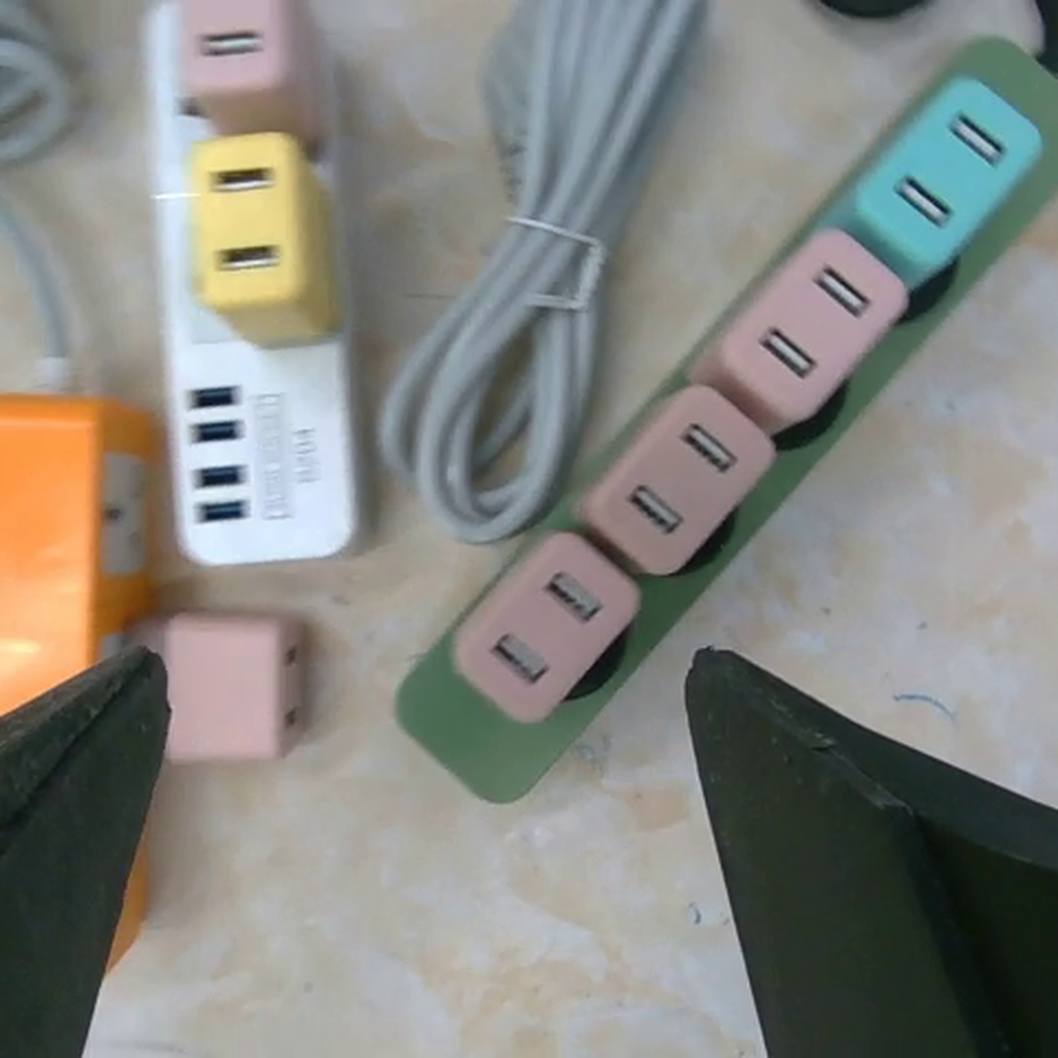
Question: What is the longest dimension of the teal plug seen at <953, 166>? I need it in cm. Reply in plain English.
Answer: I'd guess 4.3 centimeters.

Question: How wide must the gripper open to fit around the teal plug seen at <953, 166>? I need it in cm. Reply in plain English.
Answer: Close to 2.6 centimeters.

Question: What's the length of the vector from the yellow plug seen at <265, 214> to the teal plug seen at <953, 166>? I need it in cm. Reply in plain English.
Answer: I'd say 15.2 centimeters.

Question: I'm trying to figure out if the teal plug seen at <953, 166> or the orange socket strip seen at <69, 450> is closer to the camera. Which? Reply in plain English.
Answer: That's the teal plug.

